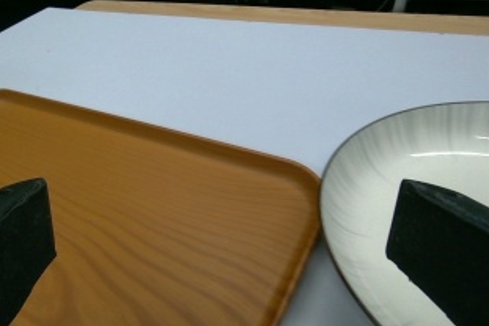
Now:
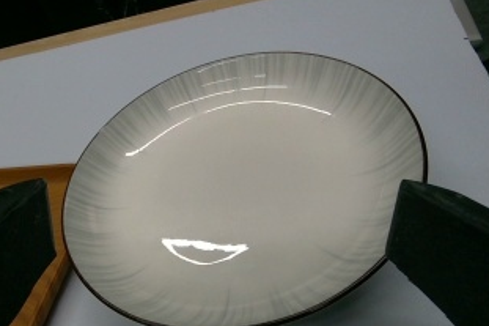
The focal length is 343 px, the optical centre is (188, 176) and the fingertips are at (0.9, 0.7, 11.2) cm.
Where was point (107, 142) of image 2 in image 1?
[352, 155]
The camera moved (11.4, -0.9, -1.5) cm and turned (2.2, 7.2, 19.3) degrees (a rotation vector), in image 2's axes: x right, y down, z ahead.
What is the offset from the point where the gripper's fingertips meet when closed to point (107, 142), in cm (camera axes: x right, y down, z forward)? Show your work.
In image 1: (352, 155)
Lens distortion: small
Without the rotation = (352, 155) rotated by (-2.2, -7.2, -19.3) degrees = (289, 125)
Parallax in x = 289 − 107 = 182 px
Pixels from centre = 289 − 188 = 101 px
Depth = (focal length × move right − pixels from centre × move ahead) / parallax = (343 × 11.4 − 101 × (-1.5)) / 182 = (3910.2 − (-151.5)) / 182 = 4061.7 / 182 = 22.3 cm
Right of the camera = (x − centre x) × depth / focal length = (107 − 188) × 22.3 / 343 = -5.3 cm
Down from the camera = (y − centre y) × depth / focal length = (142 − 176) × 22.3 / 343 = -2.2 cm
From the fingertips = (right, down, depth) − fingertips = (-5.3, -2.2, 22.3) − (0.9, 0.7, 11.2) = (-6.2, -2.9, 11.1) cm
If I closed now, would that point be between the fingertips? no
